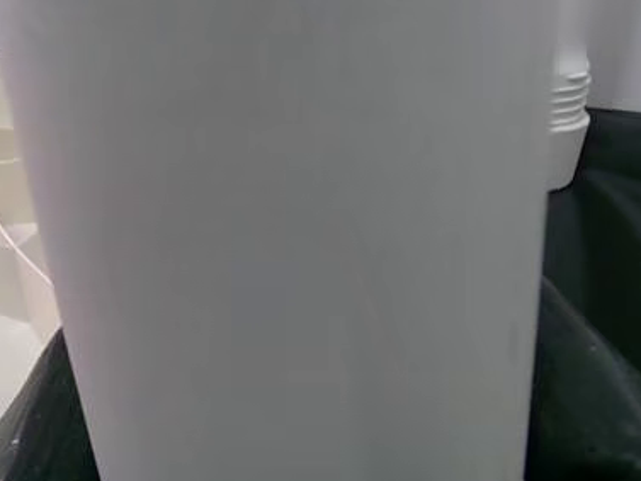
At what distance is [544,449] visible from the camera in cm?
6.0

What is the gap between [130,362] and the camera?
2.11 inches

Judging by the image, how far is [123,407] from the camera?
0.179ft

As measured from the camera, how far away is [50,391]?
2.46 inches

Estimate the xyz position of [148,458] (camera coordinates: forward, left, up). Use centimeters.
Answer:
(5.5, 1.4, -1.8)

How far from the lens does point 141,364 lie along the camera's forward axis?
53 millimetres

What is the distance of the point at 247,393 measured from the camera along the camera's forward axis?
53 millimetres

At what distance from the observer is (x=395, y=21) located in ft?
0.172

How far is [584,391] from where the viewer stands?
0.062 meters

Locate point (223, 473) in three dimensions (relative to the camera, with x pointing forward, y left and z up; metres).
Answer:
(0.054, 0.008, -0.018)

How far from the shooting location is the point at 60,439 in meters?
0.058

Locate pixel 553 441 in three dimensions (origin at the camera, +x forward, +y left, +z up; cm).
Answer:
(6.0, -1.9, -1.7)
